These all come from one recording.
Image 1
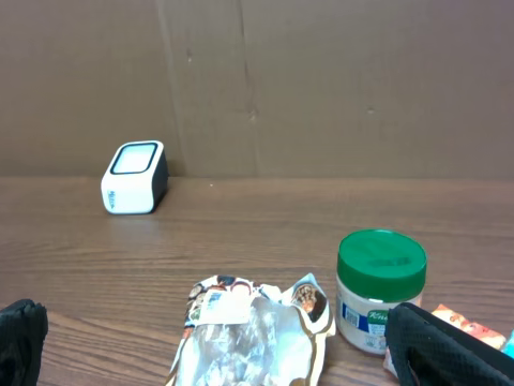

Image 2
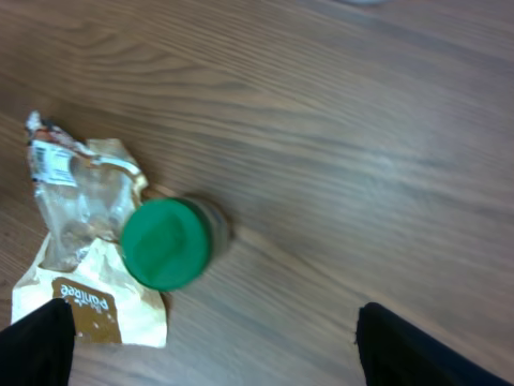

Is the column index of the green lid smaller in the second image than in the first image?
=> Yes
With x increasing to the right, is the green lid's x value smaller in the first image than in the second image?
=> No
